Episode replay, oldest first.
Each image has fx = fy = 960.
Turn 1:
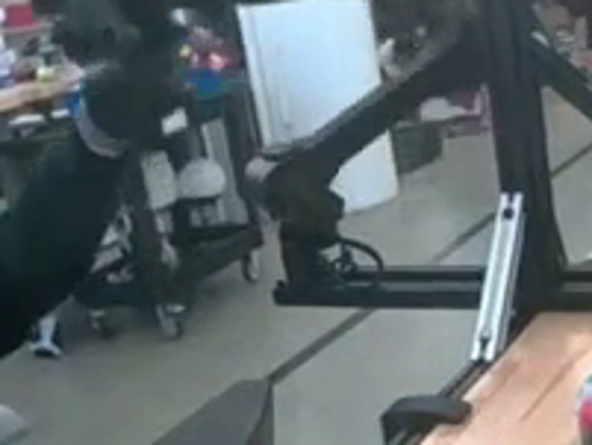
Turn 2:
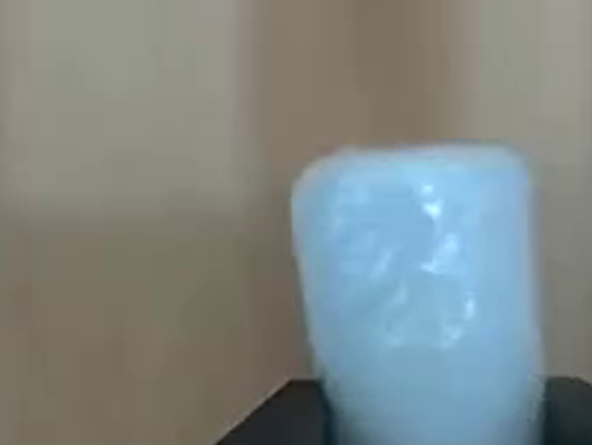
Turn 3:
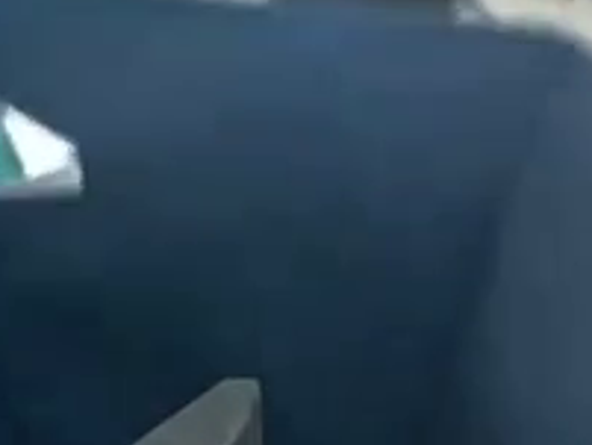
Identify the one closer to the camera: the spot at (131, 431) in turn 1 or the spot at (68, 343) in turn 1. The spot at (131, 431) in turn 1
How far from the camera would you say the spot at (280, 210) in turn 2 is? 0.12 meters
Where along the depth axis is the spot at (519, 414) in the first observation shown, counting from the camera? 0.65 meters
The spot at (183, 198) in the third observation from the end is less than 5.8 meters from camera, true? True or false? True
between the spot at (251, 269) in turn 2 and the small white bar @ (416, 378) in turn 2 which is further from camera The spot at (251, 269) in turn 2
